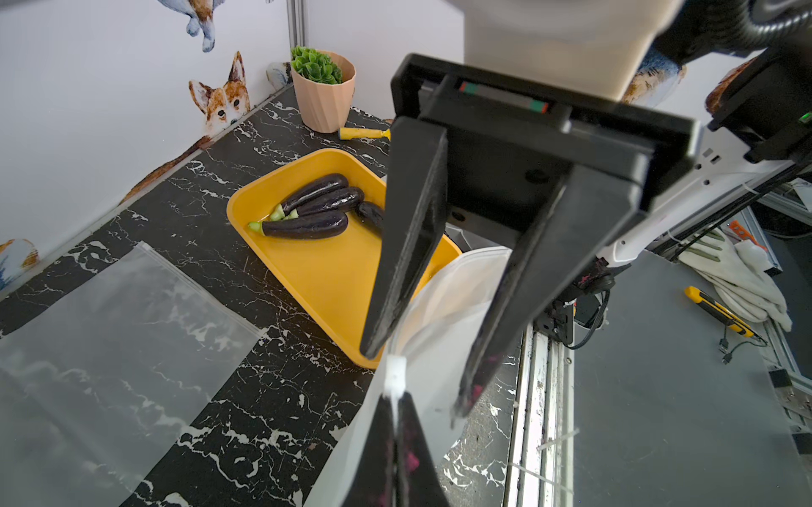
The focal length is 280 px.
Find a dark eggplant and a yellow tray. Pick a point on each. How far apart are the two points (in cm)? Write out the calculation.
Dark eggplant: at (342, 199), depth ≈ 52.2 cm
Yellow tray: at (325, 271), depth ≈ 47.8 cm
Gap across the image ≈ 12.2 cm
Depth gap = 52.2 − 47.8 = 4.4 cm
Straight-line distance = √(gap across the image² + depth gap²) = √(12.2² + 4.4²) = 13.0 cm
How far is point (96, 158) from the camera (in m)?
0.43
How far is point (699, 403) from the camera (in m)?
0.50
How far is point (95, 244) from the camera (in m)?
0.43
